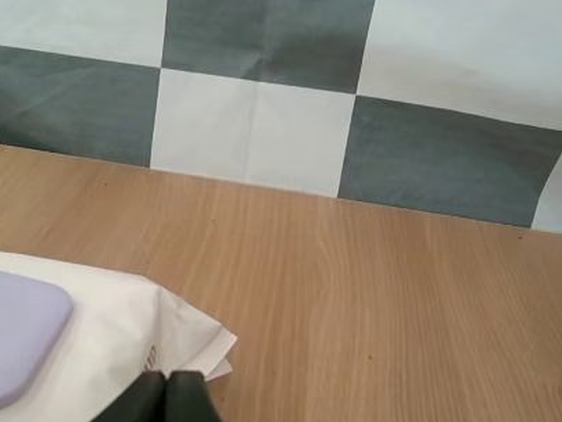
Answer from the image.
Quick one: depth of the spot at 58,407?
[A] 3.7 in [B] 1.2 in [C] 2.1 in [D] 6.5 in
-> D
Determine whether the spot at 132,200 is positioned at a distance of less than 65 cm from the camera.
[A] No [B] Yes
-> B
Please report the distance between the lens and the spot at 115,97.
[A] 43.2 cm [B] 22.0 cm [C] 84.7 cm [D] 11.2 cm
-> A
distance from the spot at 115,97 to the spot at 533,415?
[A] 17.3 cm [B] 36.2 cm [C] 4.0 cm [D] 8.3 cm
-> B
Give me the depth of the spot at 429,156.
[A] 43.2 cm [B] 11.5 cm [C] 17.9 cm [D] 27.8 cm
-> A
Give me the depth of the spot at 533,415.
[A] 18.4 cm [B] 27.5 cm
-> B
